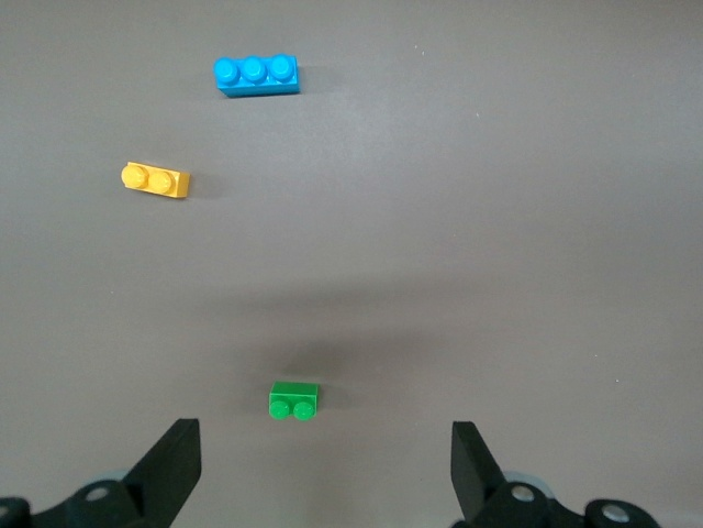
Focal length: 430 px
### Could you figure out which of the blue three-stud brick and pixel (402,316) is farther away?
pixel (402,316)

### Where in the image do you see a yellow block, and how far from the camera (in cm)?
(155,179), 50.5 cm

### please estimate depth for the green two-stud brick
Measure in cm.
56.2

### Report the depth value at pixel (673,188). Measure in cm.
57.3

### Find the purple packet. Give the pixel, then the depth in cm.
not in the image

